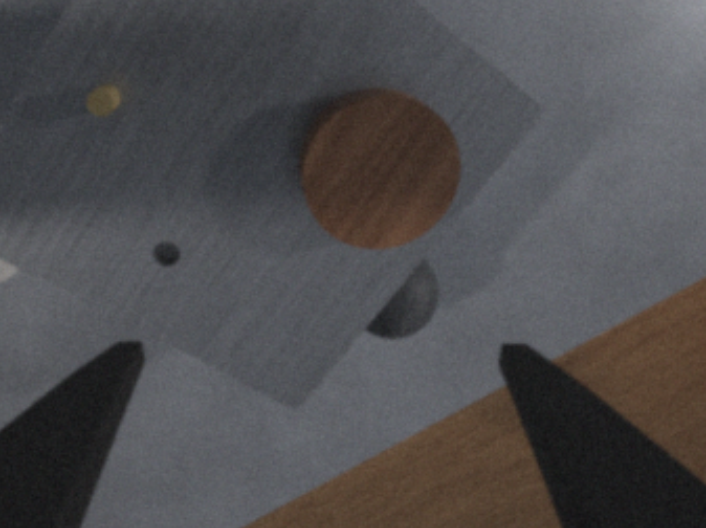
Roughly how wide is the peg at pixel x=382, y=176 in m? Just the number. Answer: 0.051
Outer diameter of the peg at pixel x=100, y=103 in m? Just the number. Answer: 0.008
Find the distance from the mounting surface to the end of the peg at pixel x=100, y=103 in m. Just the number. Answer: 0.010
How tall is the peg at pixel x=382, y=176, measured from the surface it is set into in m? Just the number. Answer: 0.014
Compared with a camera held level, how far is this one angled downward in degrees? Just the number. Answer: 62
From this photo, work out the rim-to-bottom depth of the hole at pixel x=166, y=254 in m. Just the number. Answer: 0.007
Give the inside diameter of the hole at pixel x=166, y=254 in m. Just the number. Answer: 0.009
